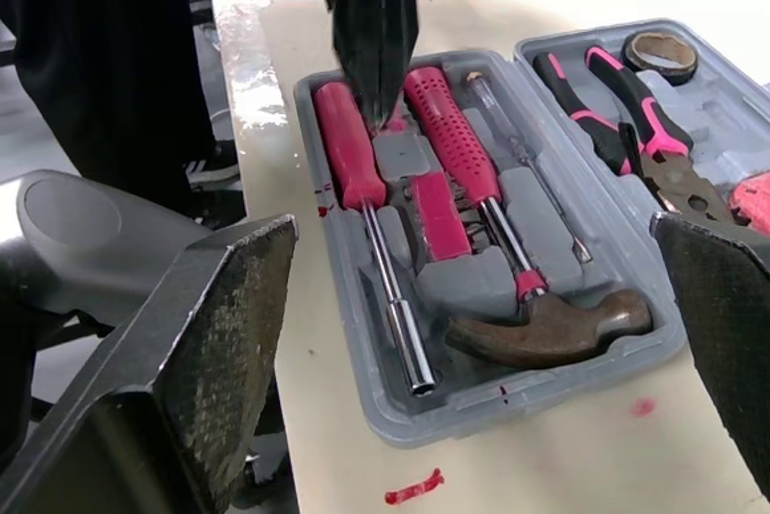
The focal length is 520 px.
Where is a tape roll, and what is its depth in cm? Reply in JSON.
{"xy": [657, 49], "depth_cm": 31.7}
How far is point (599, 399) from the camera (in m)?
0.187
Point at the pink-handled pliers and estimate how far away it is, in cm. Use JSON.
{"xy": [665, 134], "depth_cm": 25.3}
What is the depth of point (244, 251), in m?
0.077
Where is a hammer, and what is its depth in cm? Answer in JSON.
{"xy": [559, 331], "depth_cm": 18.4}
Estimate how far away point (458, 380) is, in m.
0.184
